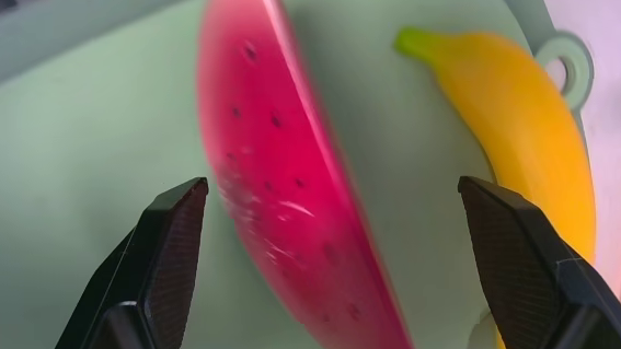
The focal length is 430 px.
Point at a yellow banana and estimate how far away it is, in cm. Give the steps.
Pixel: (503, 94)
Edge pixels: (486, 154), (561, 98)
Apparent size = √((561 - 486)² + (154 - 98)²) = 94 px
Physical size ≈ 3.5 cm
Depth = focal length · physical size / apparent size = 430 · 3.5 / 94 = 16.0 cm
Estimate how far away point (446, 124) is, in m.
0.176
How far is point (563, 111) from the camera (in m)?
0.169
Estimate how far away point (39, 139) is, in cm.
13.5
